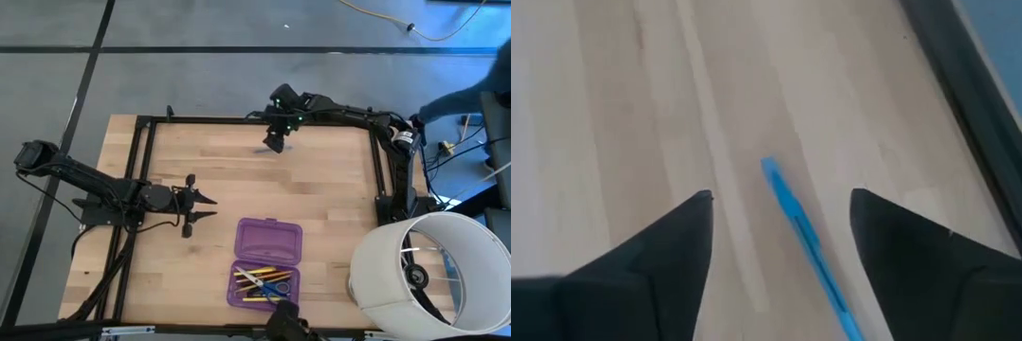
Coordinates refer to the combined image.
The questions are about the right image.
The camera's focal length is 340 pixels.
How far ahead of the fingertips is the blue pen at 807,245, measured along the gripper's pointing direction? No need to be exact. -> Close to 0.08 metres.
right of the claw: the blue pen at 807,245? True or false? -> True
